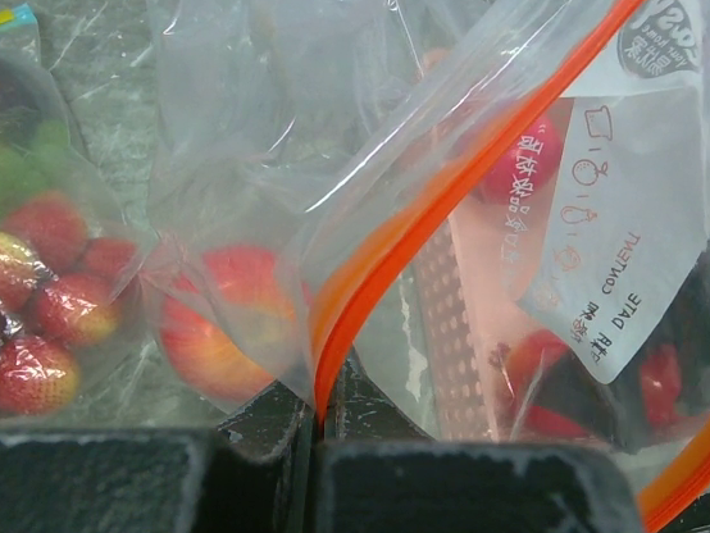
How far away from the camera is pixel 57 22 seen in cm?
36.8

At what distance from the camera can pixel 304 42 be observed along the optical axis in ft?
1.269

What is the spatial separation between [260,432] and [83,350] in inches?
7.94

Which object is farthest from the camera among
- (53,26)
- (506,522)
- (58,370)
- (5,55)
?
(53,26)

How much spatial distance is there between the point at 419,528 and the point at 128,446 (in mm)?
20

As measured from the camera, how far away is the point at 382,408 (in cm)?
9.1

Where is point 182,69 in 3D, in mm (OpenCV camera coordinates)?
(-125, -142, 366)

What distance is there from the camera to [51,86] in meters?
0.343

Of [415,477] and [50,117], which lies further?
[50,117]

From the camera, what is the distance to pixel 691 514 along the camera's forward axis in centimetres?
41.2

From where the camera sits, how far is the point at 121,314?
256 millimetres

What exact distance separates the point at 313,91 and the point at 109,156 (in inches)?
5.93

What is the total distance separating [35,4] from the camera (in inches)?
14.45

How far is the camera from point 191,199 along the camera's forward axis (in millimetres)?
328

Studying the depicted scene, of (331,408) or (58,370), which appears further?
(58,370)

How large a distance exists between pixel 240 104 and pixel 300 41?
0.074 meters

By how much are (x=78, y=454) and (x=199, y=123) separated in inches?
13.75

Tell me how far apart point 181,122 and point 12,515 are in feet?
1.177

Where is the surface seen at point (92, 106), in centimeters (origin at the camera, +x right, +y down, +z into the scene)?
(-18.5, -11.3, 35.6)

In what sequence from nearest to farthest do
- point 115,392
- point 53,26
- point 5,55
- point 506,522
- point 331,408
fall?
point 506,522
point 331,408
point 115,392
point 5,55
point 53,26

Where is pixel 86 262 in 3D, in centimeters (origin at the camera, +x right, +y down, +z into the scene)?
(-13.6, -0.2, 25.2)

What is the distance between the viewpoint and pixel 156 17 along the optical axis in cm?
39.1

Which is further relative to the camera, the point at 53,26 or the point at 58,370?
the point at 53,26
